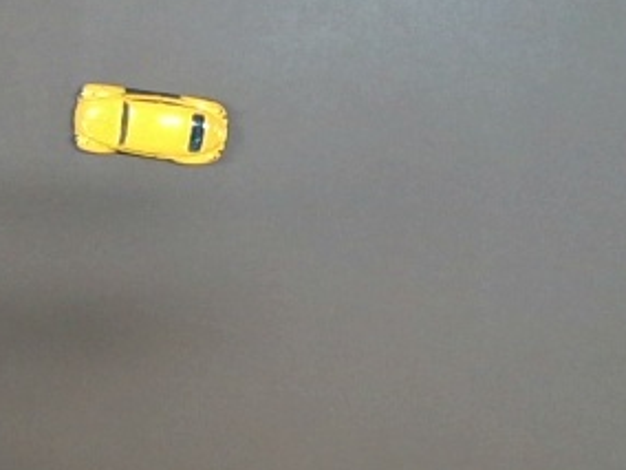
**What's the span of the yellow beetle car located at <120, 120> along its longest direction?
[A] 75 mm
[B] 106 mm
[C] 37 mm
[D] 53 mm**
B

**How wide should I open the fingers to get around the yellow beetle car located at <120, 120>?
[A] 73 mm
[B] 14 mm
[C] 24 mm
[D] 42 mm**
D

